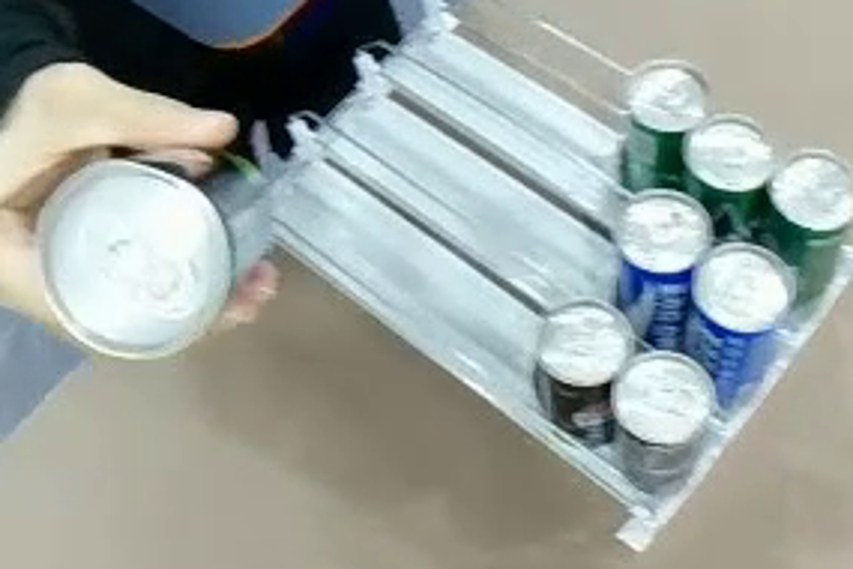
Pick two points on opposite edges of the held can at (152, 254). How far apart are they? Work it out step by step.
Actual size: about 5.2 cm
Edge pixels: (152, 166), (152, 357)
Size in the image = 357 - 166 = 191 px
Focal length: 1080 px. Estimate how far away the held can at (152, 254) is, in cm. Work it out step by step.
Distance from the camera = focal length * actual size / size in the image = 1080 * 5.2 / 191 = 29.4 cm
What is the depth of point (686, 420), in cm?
54.8
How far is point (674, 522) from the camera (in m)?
0.649
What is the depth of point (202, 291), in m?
0.285
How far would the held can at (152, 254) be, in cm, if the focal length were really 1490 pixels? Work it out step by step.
Distance from the camera = focal length * actual size / size in the image = 1490 * 5.2 / 191 = 40.6 cm
